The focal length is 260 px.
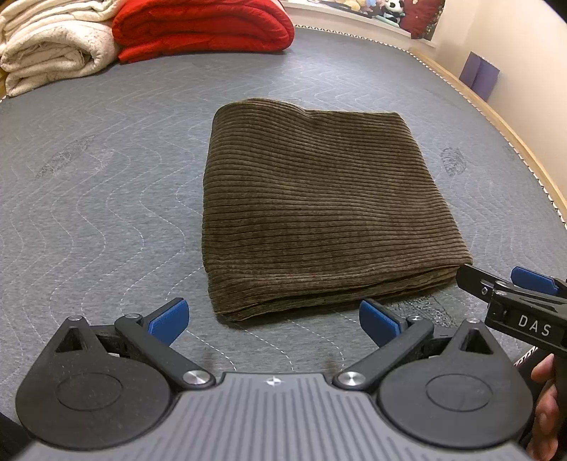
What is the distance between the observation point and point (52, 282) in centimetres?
25.4

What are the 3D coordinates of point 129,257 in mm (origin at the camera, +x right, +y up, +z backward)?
(-184, -29, -297)

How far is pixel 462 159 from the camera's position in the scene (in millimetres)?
559

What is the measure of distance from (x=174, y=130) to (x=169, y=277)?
0.302 metres

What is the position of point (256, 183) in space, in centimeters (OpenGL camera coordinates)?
(-2.1, 4.8, -25.5)

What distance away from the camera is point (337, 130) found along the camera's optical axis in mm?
314

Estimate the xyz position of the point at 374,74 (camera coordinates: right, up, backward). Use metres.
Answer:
(0.343, 0.573, -0.801)

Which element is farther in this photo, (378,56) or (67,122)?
(378,56)

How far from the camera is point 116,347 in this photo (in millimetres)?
82

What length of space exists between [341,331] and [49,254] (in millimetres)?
403

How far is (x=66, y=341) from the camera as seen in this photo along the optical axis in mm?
68

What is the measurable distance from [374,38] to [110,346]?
1758 mm

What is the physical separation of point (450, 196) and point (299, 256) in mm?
394

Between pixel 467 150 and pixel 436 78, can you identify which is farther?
pixel 436 78

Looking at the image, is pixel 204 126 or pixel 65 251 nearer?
pixel 65 251

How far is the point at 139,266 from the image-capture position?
293 mm

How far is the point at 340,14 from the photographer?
1.075 m

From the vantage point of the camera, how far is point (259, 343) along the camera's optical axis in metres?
0.263

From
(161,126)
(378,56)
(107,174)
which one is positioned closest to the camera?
(107,174)

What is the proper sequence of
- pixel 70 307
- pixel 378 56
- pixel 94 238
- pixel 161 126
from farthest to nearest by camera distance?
pixel 378 56 → pixel 161 126 → pixel 94 238 → pixel 70 307

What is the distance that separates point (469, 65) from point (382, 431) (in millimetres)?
1842

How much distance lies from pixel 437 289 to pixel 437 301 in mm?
19

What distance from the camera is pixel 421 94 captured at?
0.794 m
